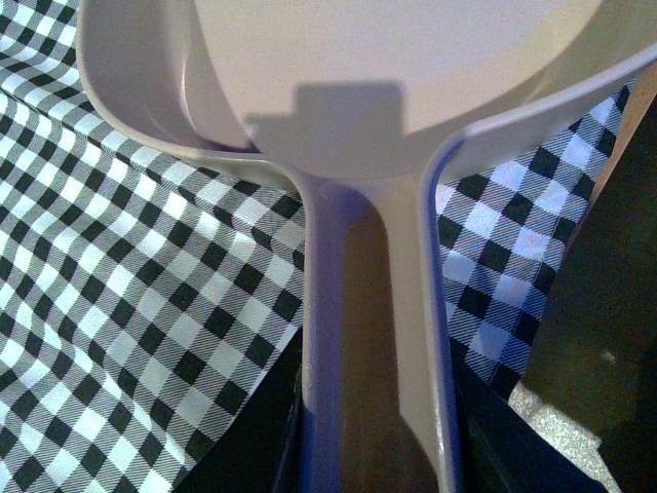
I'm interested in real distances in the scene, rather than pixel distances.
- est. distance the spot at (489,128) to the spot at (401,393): 57mm
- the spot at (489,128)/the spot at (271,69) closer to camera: The spot at (489,128)
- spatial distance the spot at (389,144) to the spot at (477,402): 108mm
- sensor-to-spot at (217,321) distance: 164mm
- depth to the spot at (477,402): 76mm
